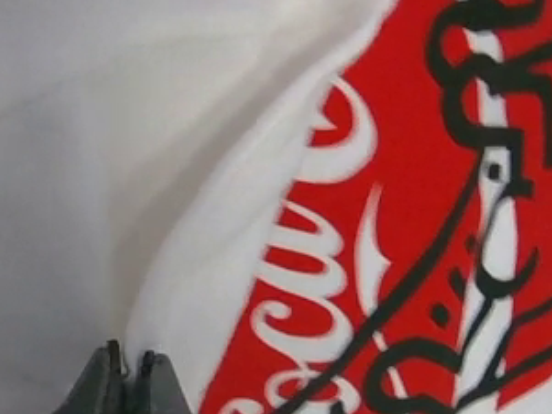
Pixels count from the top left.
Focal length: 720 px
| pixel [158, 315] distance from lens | 179 millimetres |
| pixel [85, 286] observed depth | 166 millimetres |
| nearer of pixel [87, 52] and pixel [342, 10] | Pixel [87, 52] |
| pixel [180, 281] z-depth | 180 millimetres |
